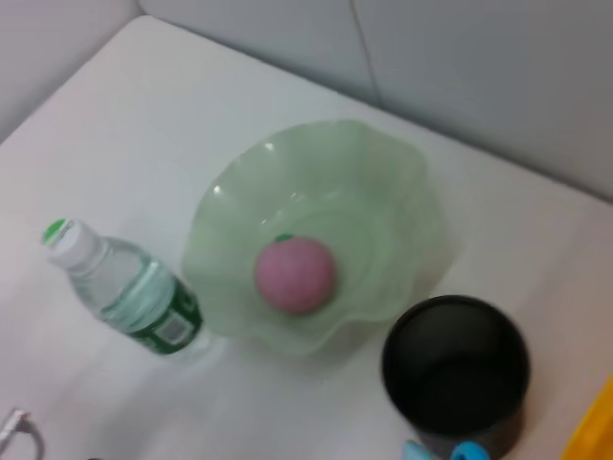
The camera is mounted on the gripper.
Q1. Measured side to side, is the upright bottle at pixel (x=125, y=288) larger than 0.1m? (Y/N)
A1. N

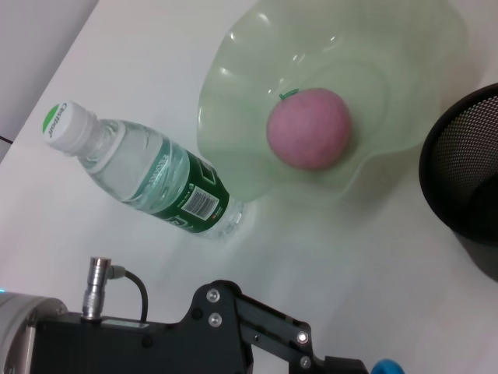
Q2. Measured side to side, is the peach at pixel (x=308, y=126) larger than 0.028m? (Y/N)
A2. Y

